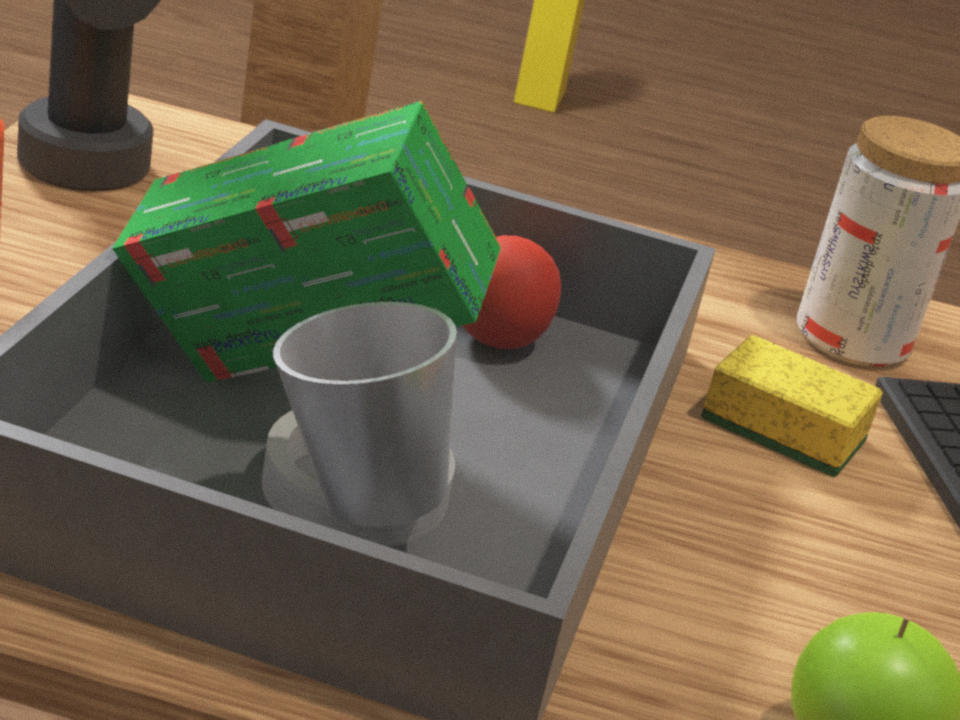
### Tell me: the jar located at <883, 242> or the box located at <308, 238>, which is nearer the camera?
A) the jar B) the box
B) the box

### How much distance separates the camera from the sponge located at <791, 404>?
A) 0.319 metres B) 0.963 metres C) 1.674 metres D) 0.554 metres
B) 0.963 metres

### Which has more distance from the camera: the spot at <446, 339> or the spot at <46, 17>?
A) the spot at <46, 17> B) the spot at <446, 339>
A) the spot at <46, 17>

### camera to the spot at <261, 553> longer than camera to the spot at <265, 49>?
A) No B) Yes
A) No

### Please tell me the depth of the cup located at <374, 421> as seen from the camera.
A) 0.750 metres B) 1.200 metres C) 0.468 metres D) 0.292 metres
A) 0.750 metres

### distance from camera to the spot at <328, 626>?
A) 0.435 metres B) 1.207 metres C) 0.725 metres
C) 0.725 metres

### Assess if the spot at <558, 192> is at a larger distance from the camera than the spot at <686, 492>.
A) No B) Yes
B) Yes

